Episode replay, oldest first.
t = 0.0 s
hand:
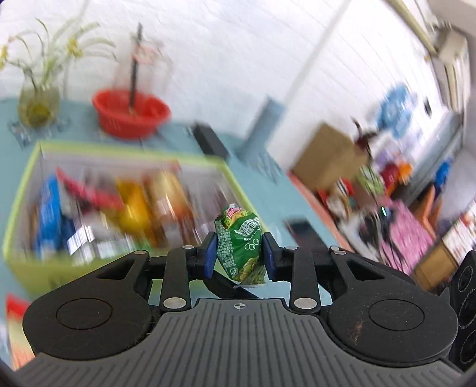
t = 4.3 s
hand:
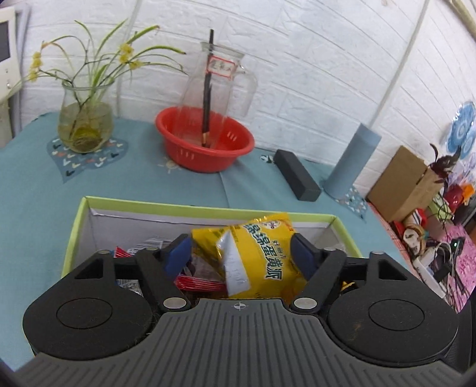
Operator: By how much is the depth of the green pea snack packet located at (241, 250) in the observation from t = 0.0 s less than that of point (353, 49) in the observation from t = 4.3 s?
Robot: 0.292 meters
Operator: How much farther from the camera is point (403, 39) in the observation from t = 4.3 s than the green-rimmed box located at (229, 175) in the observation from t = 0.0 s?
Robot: 0.070 meters
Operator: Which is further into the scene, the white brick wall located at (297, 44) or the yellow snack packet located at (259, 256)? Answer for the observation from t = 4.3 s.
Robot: the white brick wall
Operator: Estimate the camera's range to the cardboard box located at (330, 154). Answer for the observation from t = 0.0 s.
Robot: 0.804 meters
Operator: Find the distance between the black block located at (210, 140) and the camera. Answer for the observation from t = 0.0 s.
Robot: 0.542 meters
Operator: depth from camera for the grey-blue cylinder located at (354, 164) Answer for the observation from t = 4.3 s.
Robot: 0.452 meters
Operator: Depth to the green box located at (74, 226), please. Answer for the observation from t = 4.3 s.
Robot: 0.131 meters
